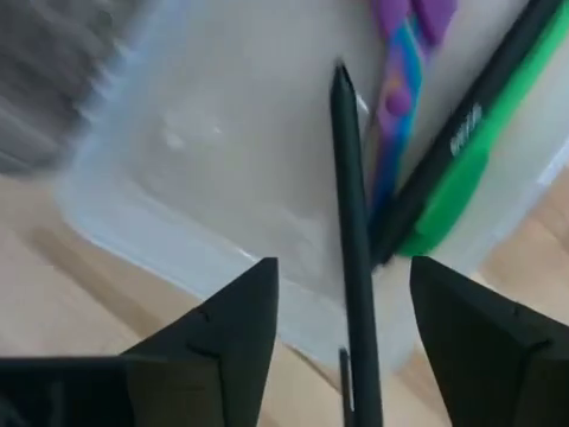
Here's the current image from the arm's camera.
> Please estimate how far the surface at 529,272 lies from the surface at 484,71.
I'd say 92 mm.
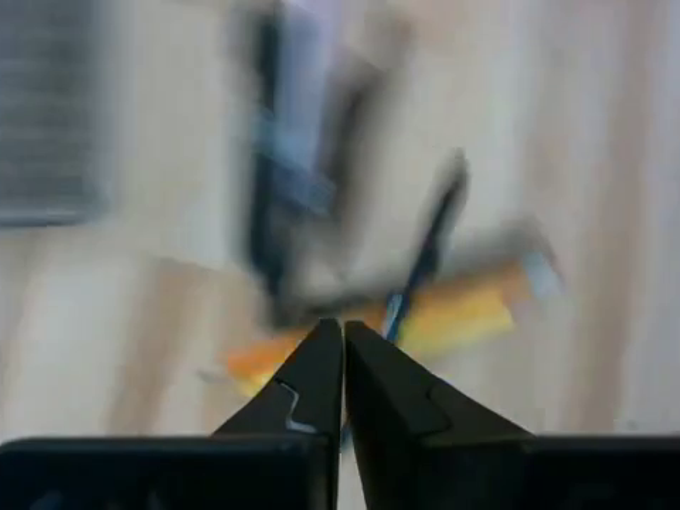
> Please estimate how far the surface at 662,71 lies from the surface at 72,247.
I'd say 323 mm.
